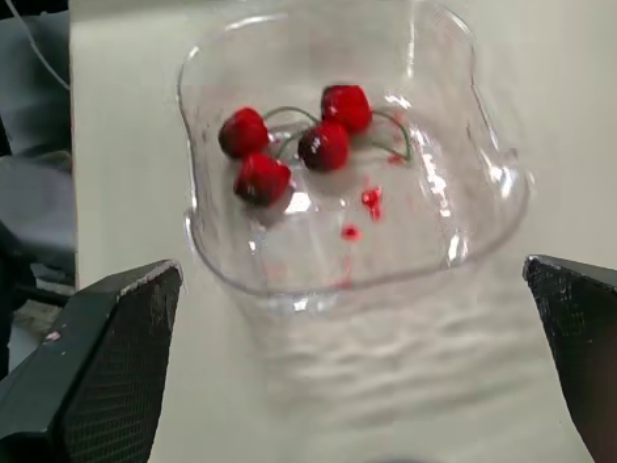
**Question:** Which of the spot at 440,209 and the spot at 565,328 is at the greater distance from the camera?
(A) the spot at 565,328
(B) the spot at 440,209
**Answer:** B

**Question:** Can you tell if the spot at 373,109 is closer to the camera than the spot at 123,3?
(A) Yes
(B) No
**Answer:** A

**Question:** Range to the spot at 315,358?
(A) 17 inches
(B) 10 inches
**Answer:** B

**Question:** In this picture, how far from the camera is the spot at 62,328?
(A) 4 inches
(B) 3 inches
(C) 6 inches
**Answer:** B

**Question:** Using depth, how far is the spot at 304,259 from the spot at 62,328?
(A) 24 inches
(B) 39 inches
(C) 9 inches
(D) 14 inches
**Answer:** C

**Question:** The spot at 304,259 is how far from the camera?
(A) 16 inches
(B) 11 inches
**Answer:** B

